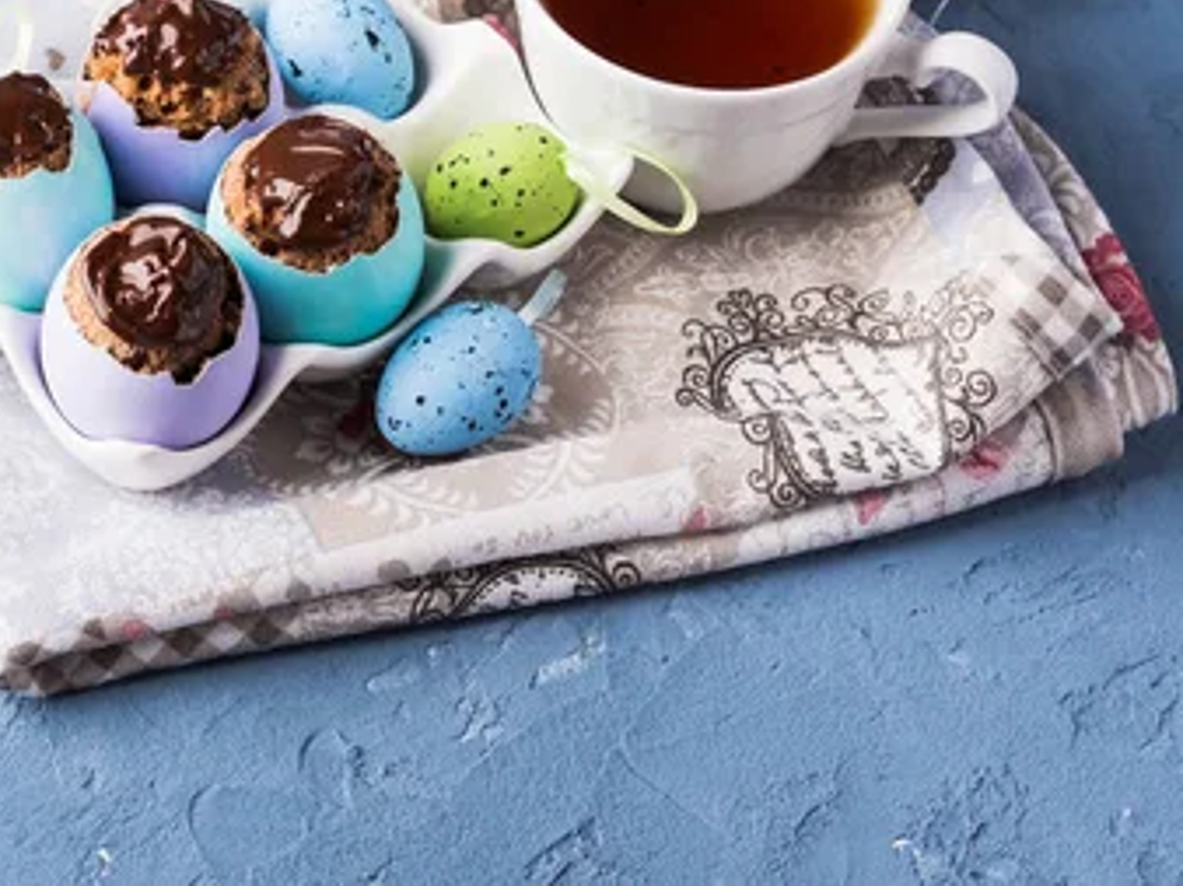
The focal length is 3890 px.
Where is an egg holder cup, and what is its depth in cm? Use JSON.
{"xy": [414, 141], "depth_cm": 81.0}
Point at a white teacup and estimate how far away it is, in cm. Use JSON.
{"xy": [747, 117], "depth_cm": 78.2}
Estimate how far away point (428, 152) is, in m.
0.81
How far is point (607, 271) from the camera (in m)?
0.81
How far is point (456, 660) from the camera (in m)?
0.76
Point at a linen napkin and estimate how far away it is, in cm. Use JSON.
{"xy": [614, 443], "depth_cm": 76.9}
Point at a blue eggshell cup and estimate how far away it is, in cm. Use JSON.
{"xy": [5, 222], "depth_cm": 76.3}
